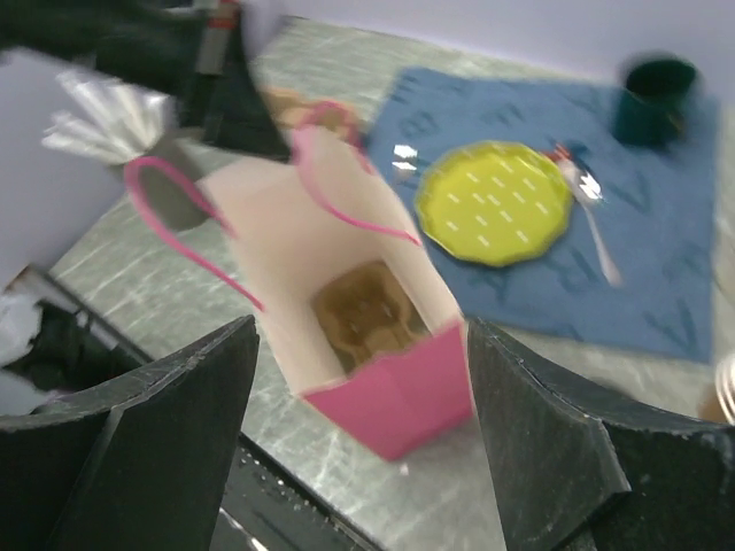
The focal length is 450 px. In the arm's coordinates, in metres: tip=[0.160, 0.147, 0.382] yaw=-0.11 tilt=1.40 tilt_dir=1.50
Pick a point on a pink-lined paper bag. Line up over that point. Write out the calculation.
Pink-lined paper bag: pixel (361, 318)
Where the gripper would land: (459, 467)
Gap right in the image ~ -0.099 m
Gap up in the image ~ 0.162 m
Image right, in the arm's axes = (cos(yaw), sin(yaw)) = (cos(-0.11), sin(-0.11)) = (0.994, -0.110)
Image up, in the arm's axes = (-sin(yaw), cos(yaw)) = (0.110, 0.994)
Move = gap right * image right + gap up * image up = -0.099 * (0.994, -0.110) + 0.162 * (0.110, 0.994) = (-0.081, 0.172) m
Goal = tip + move = (0.160, 0.147) + (-0.081, 0.172) = (0.079, 0.319) m
Distance to move = sqrt((-0.081)**2 + 0.172**2) = 0.190 m
Lined up to begin with (within 0.02 m)? 0.190 >= 0.02, so no
